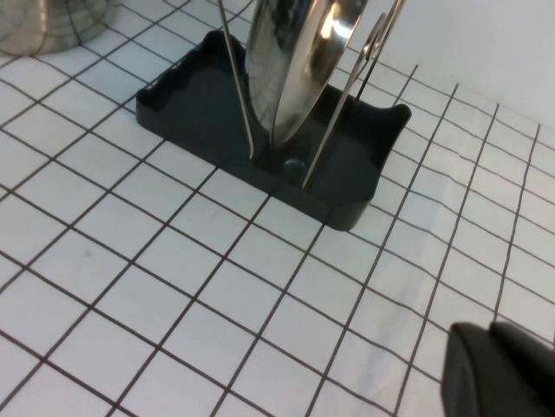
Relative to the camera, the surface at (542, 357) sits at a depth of 9.7 centimeters.
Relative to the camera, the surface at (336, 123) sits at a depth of 49.4 centimeters.
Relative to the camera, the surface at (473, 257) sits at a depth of 44.1 centimeters.
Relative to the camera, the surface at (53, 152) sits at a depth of 39.2 centimeters.
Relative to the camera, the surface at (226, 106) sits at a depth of 47.2 centimeters.
